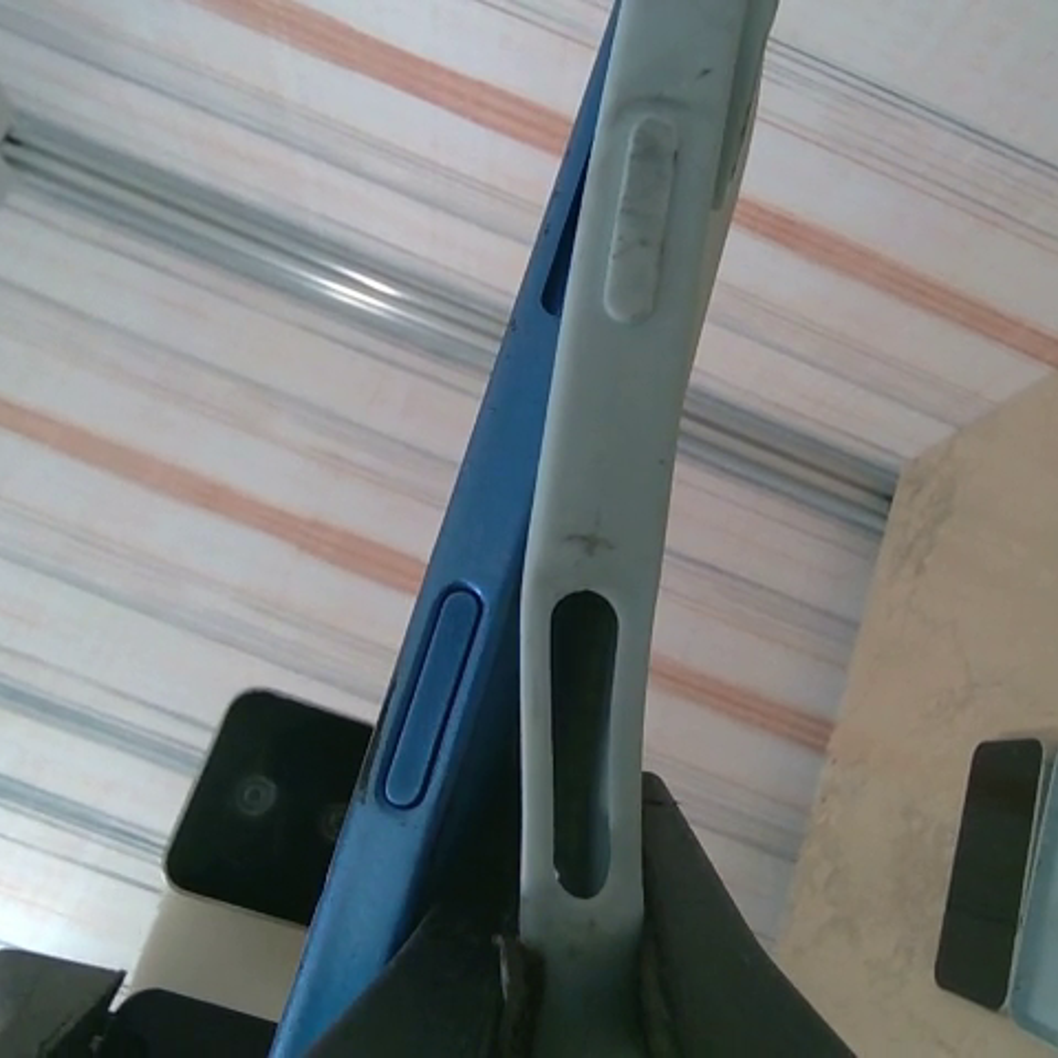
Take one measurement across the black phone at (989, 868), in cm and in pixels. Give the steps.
True span ≈ 14.6 cm
Opposite edges: (967, 999), (1013, 738)
Apparent span = √((1013 − 967)² + (999 − 738)²) = 265 px
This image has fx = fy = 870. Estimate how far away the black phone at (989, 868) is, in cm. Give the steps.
Distance = focal length × true span / apparent span = 870 × 14.6 / 265 = 47.9 cm
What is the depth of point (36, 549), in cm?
78.1
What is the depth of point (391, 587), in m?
0.823
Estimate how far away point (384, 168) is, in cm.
71.6
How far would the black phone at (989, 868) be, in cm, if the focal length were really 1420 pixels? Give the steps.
Distance = focal length × true span / apparent span = 1420 × 14.6 / 265 = 78.2 cm
